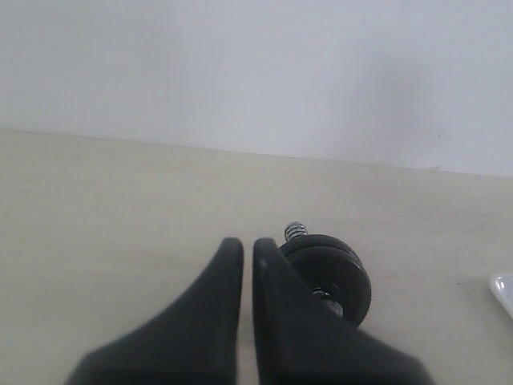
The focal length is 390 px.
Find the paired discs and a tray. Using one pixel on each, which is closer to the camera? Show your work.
Paired discs: pixel (337, 269), depth ≈ 28.2 cm
Tray: pixel (503, 289), depth ≈ 39.1 cm
Depths: 28.2 < 39.1
Answer: paired discs
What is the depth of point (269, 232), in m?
0.457
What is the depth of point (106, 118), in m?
0.649
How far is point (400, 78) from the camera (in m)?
0.594
